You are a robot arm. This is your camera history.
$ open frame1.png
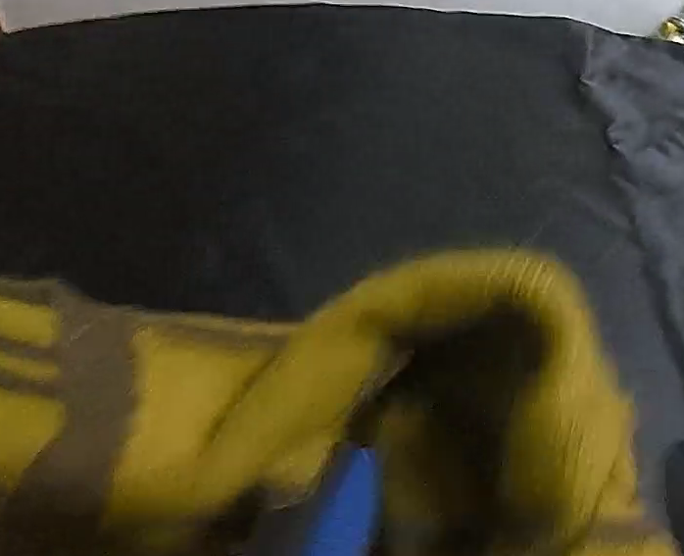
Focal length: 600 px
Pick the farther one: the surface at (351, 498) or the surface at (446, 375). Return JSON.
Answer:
{"estimate": "surface at (446, 375)"}
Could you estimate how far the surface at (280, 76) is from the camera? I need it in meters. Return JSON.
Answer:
{"estimate_m": 0.298}
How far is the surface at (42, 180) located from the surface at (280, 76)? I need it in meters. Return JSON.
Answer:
{"estimate_m": 0.131}
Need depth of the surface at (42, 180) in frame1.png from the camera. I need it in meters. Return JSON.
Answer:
{"estimate_m": 0.266}
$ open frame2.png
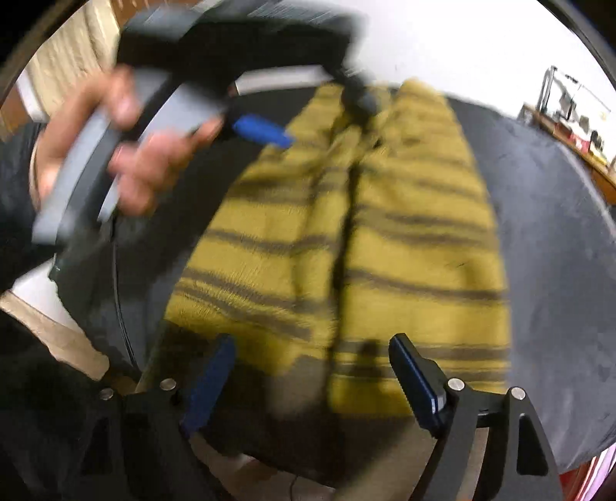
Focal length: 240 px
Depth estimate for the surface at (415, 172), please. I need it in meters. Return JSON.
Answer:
{"estimate_m": 0.189}
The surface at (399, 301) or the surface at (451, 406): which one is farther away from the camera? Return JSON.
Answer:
{"estimate": "surface at (399, 301)"}
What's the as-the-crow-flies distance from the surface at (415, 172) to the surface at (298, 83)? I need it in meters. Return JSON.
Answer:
{"estimate_m": 0.400}
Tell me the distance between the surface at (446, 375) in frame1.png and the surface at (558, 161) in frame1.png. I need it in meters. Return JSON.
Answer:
{"estimate_m": 0.138}
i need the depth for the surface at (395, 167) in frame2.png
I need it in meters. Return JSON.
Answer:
{"estimate_m": 0.194}
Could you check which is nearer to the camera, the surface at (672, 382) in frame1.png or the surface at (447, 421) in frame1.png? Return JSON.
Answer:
{"estimate": "surface at (447, 421) in frame1.png"}
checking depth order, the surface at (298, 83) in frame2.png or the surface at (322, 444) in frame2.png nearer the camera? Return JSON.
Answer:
{"estimate": "surface at (322, 444) in frame2.png"}
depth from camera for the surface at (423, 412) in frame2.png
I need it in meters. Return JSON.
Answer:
{"estimate_m": 0.069}
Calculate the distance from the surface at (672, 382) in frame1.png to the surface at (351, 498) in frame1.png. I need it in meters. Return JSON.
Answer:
{"estimate_m": 0.135}
